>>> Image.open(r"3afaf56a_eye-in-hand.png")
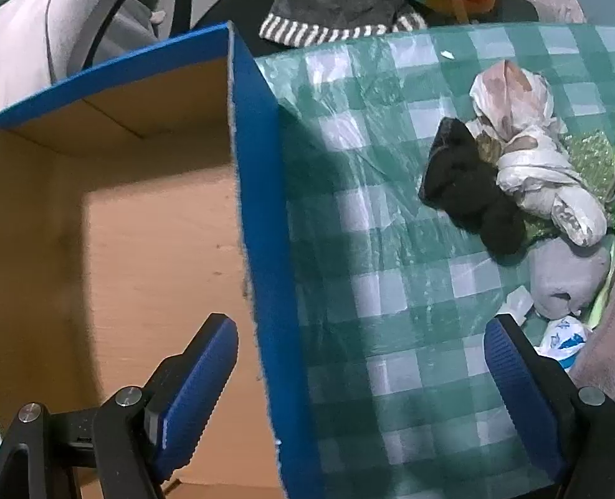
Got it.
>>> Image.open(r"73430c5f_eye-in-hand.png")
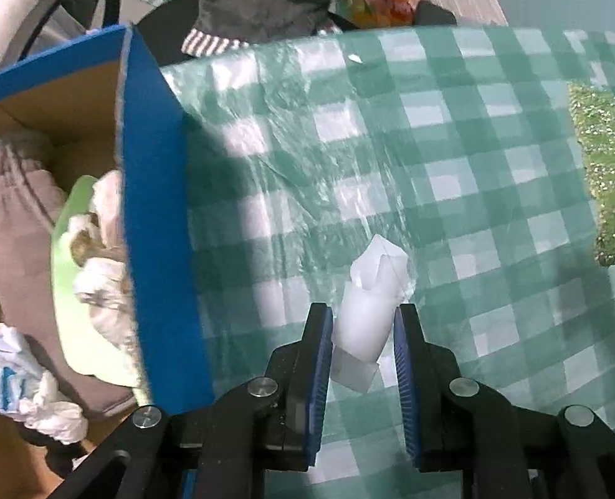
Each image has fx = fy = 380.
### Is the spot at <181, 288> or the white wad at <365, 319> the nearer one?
That would be the white wad at <365, 319>.

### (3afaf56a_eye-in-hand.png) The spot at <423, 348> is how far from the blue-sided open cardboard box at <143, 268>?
The distance is about 227 mm.

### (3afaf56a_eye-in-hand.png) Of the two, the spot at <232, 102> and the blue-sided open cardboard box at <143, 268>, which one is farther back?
It's the blue-sided open cardboard box at <143, 268>.

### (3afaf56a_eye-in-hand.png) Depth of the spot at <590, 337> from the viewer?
Around 177 mm.

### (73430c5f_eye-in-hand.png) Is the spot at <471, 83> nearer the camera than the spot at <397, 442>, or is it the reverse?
I'd say the spot at <397, 442>.

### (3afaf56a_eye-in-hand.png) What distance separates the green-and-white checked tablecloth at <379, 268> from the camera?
It's 265 mm away.

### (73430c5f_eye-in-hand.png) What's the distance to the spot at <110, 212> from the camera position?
Around 213 mm.

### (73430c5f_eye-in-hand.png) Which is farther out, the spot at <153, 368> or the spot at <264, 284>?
The spot at <264, 284> is the farther one.

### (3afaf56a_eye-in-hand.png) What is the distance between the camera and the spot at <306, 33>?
The camera is 515 mm from the spot at <306, 33>.

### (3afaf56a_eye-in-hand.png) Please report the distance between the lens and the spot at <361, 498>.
Depth: 254 mm.

